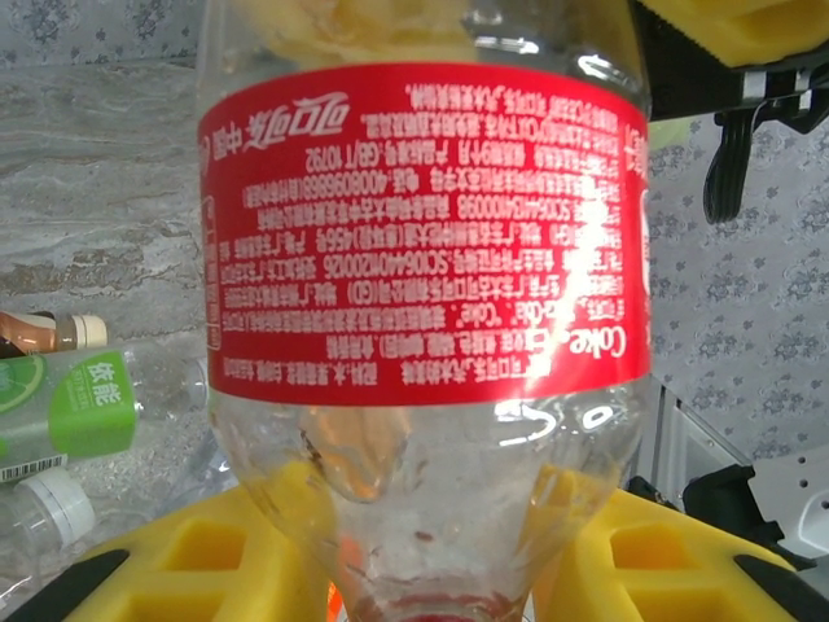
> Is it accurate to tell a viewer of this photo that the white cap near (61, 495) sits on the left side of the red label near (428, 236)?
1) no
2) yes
2
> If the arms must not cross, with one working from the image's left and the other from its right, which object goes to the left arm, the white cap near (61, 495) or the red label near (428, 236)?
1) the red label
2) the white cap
2
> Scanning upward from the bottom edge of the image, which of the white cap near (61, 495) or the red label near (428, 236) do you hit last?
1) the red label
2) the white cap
1
